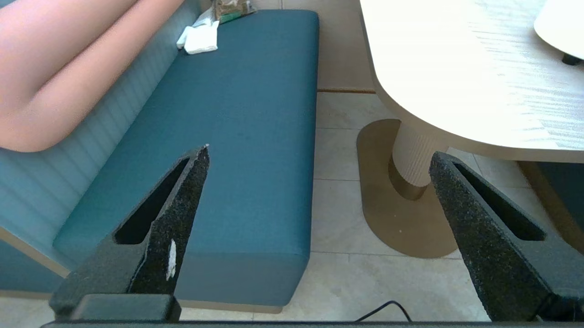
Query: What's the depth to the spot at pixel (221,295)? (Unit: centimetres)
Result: Around 74.9 cm
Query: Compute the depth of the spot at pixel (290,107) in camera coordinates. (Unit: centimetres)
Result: Around 82.9 cm
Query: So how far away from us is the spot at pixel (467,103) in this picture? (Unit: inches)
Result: Around 15.2 in
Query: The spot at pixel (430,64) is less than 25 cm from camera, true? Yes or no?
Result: No
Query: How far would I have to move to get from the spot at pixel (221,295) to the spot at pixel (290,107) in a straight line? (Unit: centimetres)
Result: Around 52.9 cm
